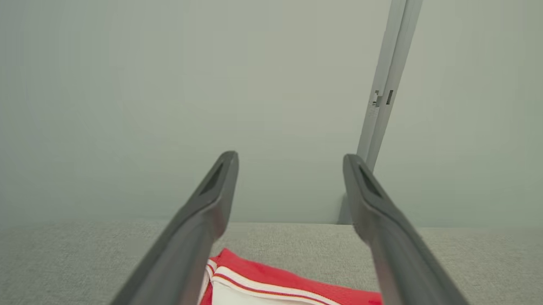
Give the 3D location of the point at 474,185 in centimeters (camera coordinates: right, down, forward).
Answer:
(56.3, 9.3, 70.3)

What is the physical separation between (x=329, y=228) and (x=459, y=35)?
48.9cm

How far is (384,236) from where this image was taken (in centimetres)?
6.9

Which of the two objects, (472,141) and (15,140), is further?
(472,141)

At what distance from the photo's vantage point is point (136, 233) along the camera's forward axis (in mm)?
324

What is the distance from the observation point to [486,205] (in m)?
0.74

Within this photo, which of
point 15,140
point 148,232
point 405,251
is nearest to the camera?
point 405,251

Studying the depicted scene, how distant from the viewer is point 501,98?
588 millimetres

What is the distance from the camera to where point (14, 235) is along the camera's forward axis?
1.030 feet

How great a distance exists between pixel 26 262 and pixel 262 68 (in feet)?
1.43

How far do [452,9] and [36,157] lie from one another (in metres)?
0.91

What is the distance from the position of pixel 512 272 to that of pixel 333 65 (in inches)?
16.62

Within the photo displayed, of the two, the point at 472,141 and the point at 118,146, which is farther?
the point at 472,141

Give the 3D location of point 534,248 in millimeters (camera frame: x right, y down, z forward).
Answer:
(366, 135, 343)

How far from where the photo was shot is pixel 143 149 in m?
0.57

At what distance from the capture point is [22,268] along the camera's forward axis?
26.5 centimetres

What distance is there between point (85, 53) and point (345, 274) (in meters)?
0.56

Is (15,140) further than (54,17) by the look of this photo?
Yes

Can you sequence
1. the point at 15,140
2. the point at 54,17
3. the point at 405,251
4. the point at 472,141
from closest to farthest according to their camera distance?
1. the point at 405,251
2. the point at 54,17
3. the point at 15,140
4. the point at 472,141

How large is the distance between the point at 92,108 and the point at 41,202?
0.28 meters

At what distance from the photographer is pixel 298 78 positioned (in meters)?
0.53

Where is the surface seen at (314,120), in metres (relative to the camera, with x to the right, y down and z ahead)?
(0.093, -0.071, 0.567)

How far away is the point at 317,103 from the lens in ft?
1.81
